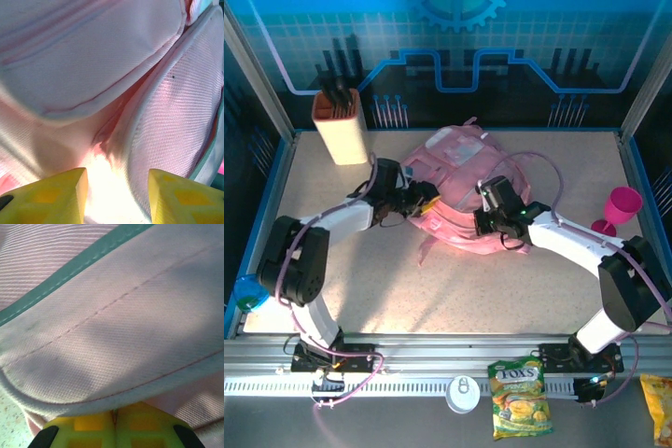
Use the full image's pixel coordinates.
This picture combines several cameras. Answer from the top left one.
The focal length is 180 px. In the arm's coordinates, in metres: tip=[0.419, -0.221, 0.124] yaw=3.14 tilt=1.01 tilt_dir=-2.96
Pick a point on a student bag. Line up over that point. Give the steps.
Student bag: pixel (106, 69)
Going straight down, the gripper lands at: (76, 161)
Gap right in the image ≈ 0.026 m
Gap up in the image ≈ 0.051 m
Image right, in the arm's axes = (cos(yaw), sin(yaw)) = (cos(3.14), sin(3.14)) = (-1.000, 0.002)
Image up, in the arm's axes = (-sin(yaw), cos(yaw)) = (-0.002, -1.000)
Move = gap right × image right + gap up × image up = 0.026 × (-1.000, 0.002) + 0.051 × (-0.002, -1.000) = (-0.026, -0.051) m
Goal = tip + move = (0.419, -0.221) + (-0.026, -0.051) = (0.393, -0.272) m
Length of the move = √((-0.026)² + (-0.051)²) = 0.057 m
Already lined up (within 0.02 m)? 0.057 ≥ 0.02, so no
